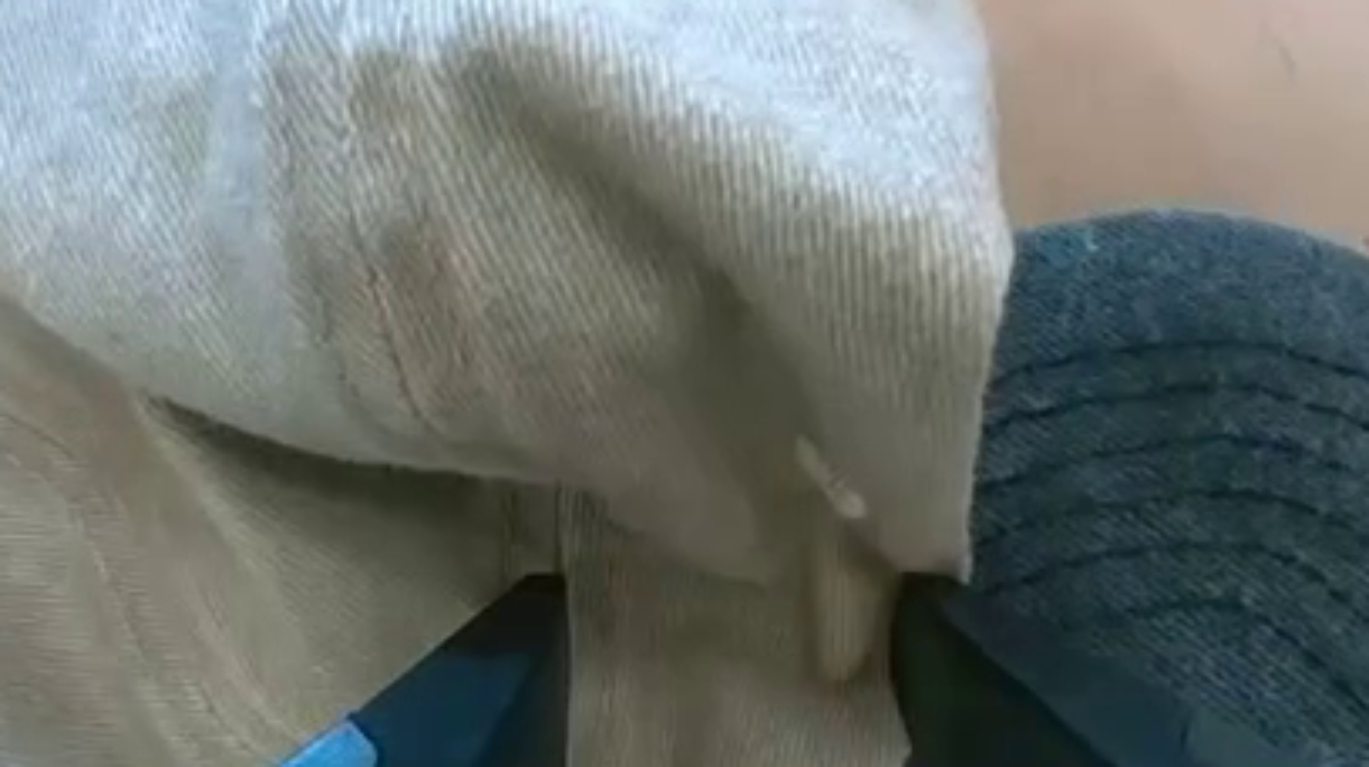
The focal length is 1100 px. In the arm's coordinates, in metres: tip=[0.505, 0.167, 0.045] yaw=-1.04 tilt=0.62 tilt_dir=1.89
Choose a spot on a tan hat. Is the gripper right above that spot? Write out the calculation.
Tan hat: pixel (334, 237)
Going straight down, the gripper lands at: (761, 637)
Error right in the picture ≈ -0.025 m
Error up in the picture ≈ 0.039 m
Picture right, in the arm's axes = (cos(yaw), sin(yaw)) = (cos(-1.04), sin(-1.04)) = (0.506, -0.862)
Picture up, in the arm's axes = (-sin(yaw), cos(yaw)) = (0.862, 0.506)
Move = error right * picture right + error up * picture up = -0.025 * (0.506, -0.862) + 0.039 * (0.862, 0.506) = (0.021, 0.041) m
Target = tip + move = (0.505, 0.167) + (0.021, 0.041) = (0.526, 0.208) m
Length of the move = sqrt(0.021^2 + 0.041^2) = 0.046 m
Lined up (within 0.02 m)? 0.046 >= 0.02, so no
